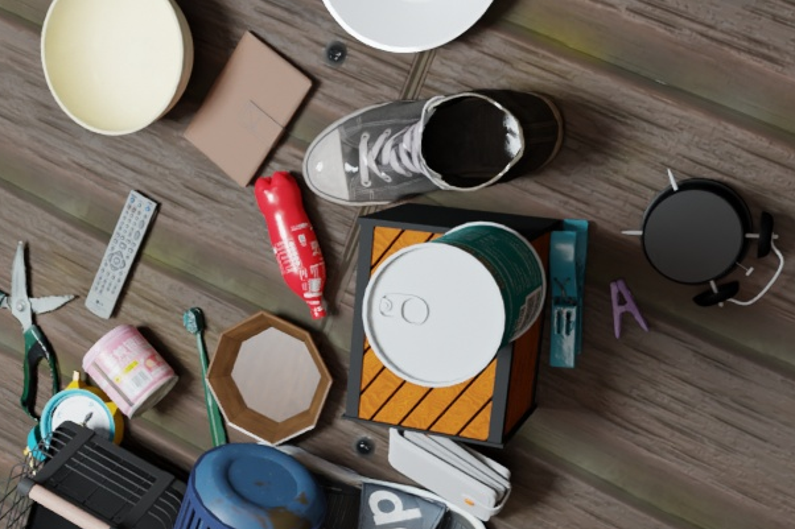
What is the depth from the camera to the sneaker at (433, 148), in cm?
103.6
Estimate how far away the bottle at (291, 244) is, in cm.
113.8
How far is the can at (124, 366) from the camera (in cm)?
122.5
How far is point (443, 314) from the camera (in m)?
0.838
